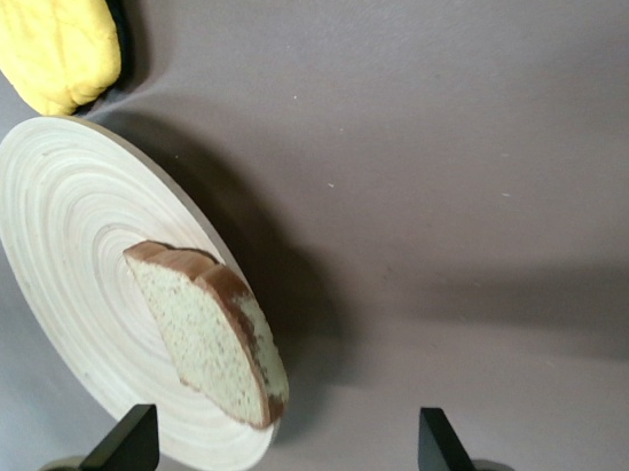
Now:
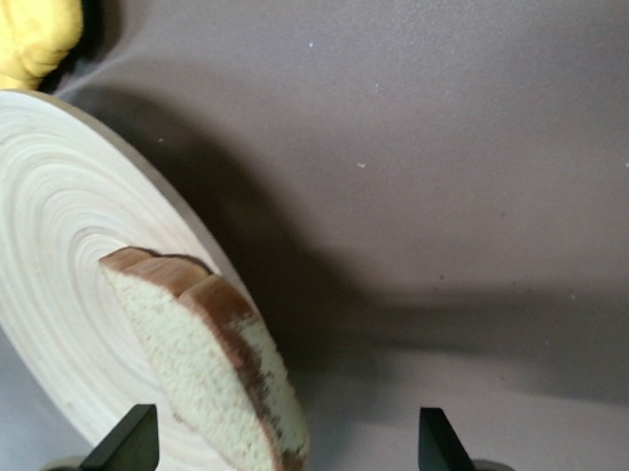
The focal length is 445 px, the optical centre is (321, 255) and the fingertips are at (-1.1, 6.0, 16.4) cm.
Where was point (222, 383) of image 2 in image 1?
[224, 344]
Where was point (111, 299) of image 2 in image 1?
[129, 283]
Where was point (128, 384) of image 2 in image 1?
[140, 357]
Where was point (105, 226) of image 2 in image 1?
[128, 223]
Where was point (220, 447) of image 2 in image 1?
[220, 401]
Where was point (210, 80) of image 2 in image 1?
[218, 115]
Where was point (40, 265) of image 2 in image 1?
[67, 254]
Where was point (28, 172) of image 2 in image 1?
[63, 178]
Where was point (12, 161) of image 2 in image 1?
[51, 168]
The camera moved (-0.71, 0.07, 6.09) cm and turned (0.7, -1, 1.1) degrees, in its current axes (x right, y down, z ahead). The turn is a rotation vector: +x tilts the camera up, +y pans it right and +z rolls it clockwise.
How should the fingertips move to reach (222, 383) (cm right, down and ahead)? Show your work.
Same point in image 1: (224, 344)
Lens distortion: small
Corrected for the turn = (224, 344) rotated by (-0.7, 1, -1.1) degrees = (234, 351)
Shift in y = 351 − 383 = -32 px
Pixels from centre = 351 − 255 = 96 px
Depth = (focal length × move down − pixels from centre × move ahead) ÷ shift = (445 × 0.07 − 96 × 6.09) ÷ (-32) = (31.15 − 584.64) ÷ (-32) = -553.49 ÷ (-32) = 17.3 cm
Right of the camera = (x − centre x) × depth ÷ focal length = (222 − 321) × 17.3 ÷ 445 = -3.8 cm
Down from the camera = (y − centre y) × depth ÷ focal length = (383 − 255) × 17.3 ÷ 445 = 5.0 cm
From the fingertips = (right, down, depth) − fingertips = (-3.8, 5.0, 17.3) − (-1.1, 6.0, 16.4) = (-2.7, -1.0, 0.9) cm
Between the fingers? maybe
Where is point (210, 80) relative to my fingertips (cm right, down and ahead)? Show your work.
Same point in image 1: (218, 115)
Lens distortion: small
Corrected for the turn = (218, 115) rotated by (-0.7, 1, -1.1) degrees = (224, 123)
Shift in y = 123 − 80 = 43 px
Pixels from centre = 123 − 255 = -132 px
Depth = (focal length × move down − pixels from centre × move ahead) ÷ shift = (445 × 0.07 − (-132) × 6.09) ÷ 43 = (31.15 − (-803.88)) ÷ 43 = 835.03 ÷ 43 = 19.4 cm
Right of the camera = (x − centre x) × depth ÷ focal length = (210 − 321) × 19.4 ÷ 445 = -4.8 cm
Down from the camera = (y − centre y) × depth ÷ focal length = (80 − 255) × 19.4 ÷ 445 = -7.6 cm
From the fingertips = (right, down, depth) − fingertips = (-4.8, -7.6, 19.4) − (-1.1, 6.0, 16.4) = (-3.7, -13.6, 3.0) cm
Between the fingers? no
